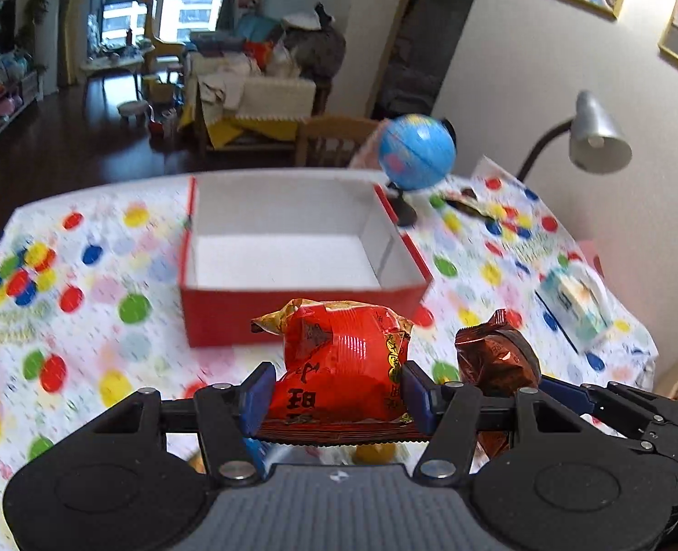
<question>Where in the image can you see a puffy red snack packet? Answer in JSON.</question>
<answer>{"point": [341, 362]}</answer>
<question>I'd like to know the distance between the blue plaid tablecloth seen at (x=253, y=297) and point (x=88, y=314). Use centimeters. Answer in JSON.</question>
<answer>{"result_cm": null}</answer>
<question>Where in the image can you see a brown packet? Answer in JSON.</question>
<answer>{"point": [495, 356]}</answer>
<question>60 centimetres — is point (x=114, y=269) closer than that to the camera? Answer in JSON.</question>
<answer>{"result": true}</answer>
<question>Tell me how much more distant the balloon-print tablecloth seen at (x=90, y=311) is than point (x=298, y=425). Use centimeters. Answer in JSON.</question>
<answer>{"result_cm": 21.5}</answer>
